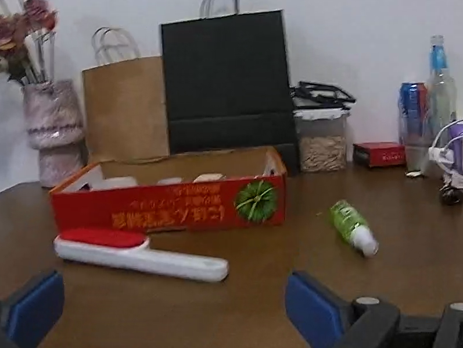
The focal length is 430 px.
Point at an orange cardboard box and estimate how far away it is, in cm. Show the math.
Pixel: (247, 195)
Edge pixels: (50, 199), (285, 184)
Apparent span = √((285 - 50)² + (199 - 184)²) = 235 px
Physical span ≈ 32.3 cm
Distance = focal length · physical span / apparent span = 430 · 32.3 / 235 = 59.1 cm
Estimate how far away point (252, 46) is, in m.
0.793
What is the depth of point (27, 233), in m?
0.658
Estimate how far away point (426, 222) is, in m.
0.492
